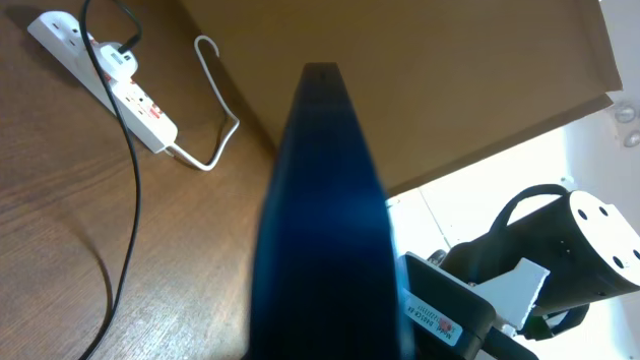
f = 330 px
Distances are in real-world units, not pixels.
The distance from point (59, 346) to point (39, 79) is 29.2 centimeters.
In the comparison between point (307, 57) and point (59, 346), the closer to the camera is point (59, 346).
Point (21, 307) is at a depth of 27.0 centimeters.
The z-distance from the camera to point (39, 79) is 37.7 centimeters.
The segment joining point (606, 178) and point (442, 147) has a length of 296.1 centimeters.
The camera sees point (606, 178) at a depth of 283.8 centimeters.
